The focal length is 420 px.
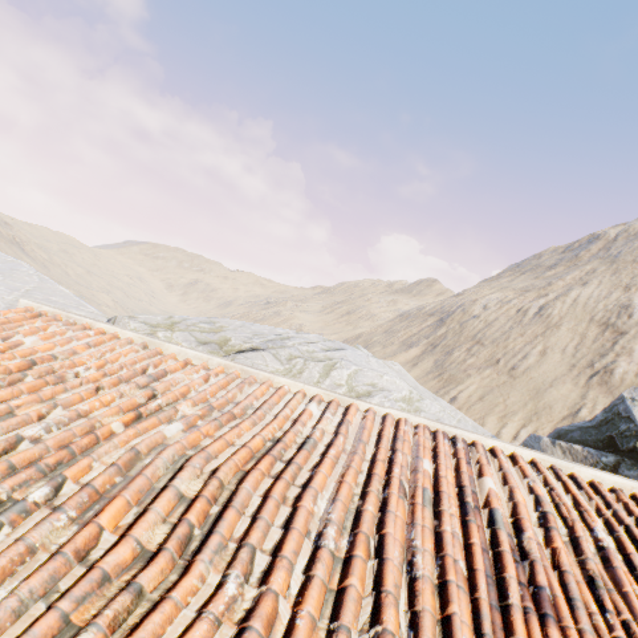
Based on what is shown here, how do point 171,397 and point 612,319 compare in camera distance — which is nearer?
point 171,397

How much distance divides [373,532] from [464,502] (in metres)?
0.85

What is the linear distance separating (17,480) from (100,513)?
54 centimetres

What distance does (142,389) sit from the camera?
12.8 ft

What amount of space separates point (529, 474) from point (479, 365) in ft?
133

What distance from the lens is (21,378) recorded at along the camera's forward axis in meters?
3.57

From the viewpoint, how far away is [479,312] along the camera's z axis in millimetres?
53614

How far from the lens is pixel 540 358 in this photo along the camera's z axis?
39.0 meters

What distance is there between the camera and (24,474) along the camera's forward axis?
8.23 ft

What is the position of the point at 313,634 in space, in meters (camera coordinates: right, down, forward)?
(-0.02, 1.45, 1.98)

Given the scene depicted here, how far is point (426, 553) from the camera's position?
2515 millimetres

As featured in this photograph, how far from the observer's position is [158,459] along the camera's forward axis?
287 cm

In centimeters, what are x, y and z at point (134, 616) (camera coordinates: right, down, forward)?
(-78, 128, 190)

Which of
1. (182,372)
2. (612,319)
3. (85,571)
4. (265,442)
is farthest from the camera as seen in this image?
(612,319)

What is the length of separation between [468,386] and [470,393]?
3.24 feet

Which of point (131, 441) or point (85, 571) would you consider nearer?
point (85, 571)

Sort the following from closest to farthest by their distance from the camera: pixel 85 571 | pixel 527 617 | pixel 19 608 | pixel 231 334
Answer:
pixel 19 608 < pixel 85 571 < pixel 527 617 < pixel 231 334

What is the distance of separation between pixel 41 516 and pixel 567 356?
4351 centimetres

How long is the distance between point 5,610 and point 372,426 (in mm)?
2863

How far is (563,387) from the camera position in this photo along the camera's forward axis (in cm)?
3387

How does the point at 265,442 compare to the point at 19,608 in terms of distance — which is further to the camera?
the point at 265,442

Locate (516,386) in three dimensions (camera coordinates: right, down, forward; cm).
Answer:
(1721, 589, 3595)

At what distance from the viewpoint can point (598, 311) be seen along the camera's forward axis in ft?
142
